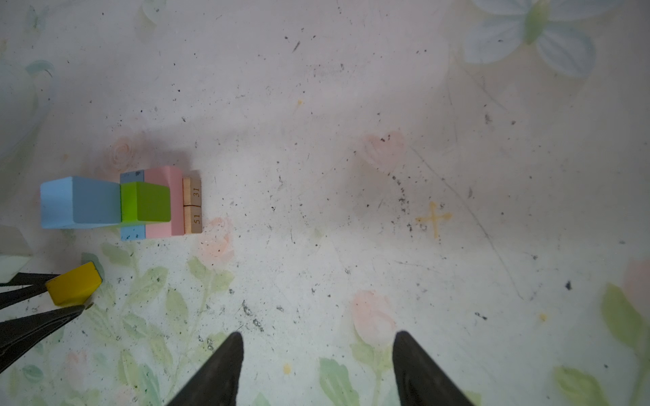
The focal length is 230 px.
As the camera sees it, how much left or right, up or down, and forward or back does the blue cube @ (80, 202) need to travel to get to the pink brick @ (165, 175)?
A) right 0.02 m, then down 0.02 m, then forward 0.05 m
B) left 0.02 m, then down 0.02 m, then forward 0.05 m
C) right 0.02 m, then up 0.02 m, then forward 0.05 m
D) left 0.02 m, then up 0.02 m, then forward 0.05 m
C) right 0.02 m, then up 0.02 m, then forward 0.05 m
Please indicate whether the gripper jaws are to the right or left of the light blue brick @ (129, 233) in the image.
A) left
B) right
B) right
Picture the camera frozen in place: which way must the green brick @ (145, 198) move to reach the horizontal centre of the image?
A) right
B) left
A) right
